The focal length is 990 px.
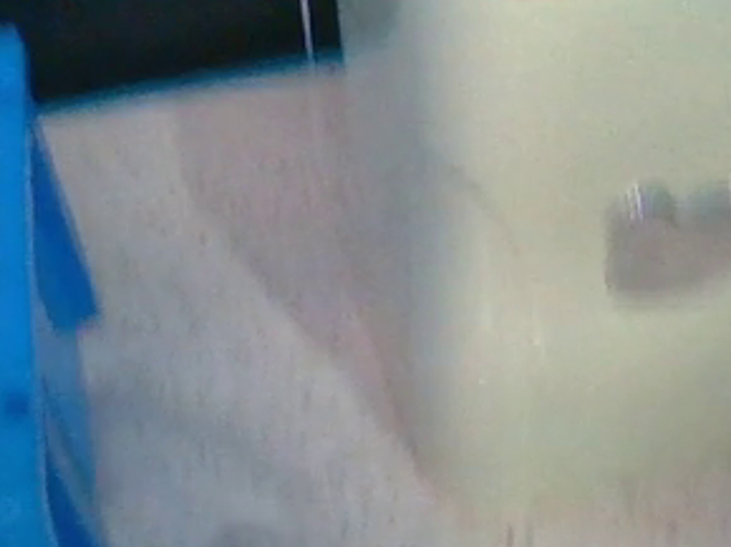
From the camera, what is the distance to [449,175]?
230 millimetres

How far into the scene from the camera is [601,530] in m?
0.326

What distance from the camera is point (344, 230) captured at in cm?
43.2

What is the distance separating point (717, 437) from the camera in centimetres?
32.8

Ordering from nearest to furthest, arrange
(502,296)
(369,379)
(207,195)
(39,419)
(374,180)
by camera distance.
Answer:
(39,419), (502,296), (374,180), (369,379), (207,195)

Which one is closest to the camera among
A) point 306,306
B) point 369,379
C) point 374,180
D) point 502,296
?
point 502,296

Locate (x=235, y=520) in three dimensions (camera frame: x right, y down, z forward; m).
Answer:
(-0.045, 0.086, 0.333)

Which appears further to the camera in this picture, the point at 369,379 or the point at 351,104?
the point at 369,379

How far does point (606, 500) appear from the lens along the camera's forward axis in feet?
1.096

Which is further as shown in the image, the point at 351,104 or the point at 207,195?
the point at 207,195

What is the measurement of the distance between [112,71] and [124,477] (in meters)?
0.262

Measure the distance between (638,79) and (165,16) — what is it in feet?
1.164

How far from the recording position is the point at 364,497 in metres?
0.338

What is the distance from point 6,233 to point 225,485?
12.2 cm

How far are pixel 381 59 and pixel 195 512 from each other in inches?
6.70

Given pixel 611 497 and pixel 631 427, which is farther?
pixel 611 497

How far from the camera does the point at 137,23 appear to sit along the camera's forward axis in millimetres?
516

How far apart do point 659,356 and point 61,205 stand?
0.215 meters

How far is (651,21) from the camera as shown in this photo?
0.202 m

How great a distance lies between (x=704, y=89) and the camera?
0.217 m

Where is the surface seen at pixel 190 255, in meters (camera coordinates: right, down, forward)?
(-0.076, -0.007, 0.426)

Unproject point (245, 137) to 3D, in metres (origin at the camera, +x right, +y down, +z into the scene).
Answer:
(-0.058, -0.064, 0.481)

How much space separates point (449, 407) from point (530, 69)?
122 millimetres
